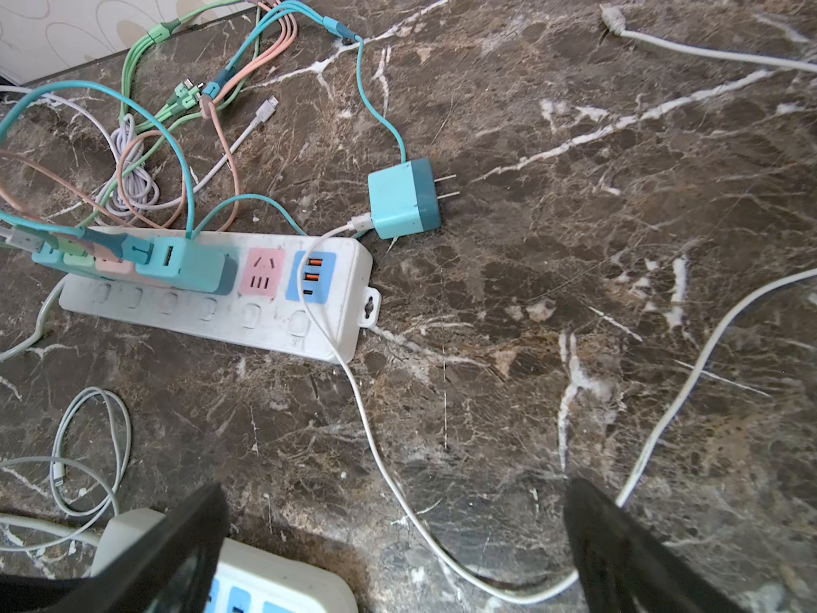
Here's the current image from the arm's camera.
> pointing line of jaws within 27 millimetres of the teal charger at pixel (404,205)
no
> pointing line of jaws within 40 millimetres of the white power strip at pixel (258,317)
no
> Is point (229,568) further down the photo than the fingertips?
yes
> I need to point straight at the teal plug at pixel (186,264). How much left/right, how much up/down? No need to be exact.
left 130 millimetres, up 10 millimetres
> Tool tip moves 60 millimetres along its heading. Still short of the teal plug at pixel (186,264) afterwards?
yes
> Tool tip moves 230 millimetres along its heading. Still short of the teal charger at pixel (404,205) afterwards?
no
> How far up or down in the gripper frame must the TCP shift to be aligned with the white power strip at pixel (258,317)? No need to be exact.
down 29 millimetres
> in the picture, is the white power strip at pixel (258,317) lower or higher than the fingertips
higher
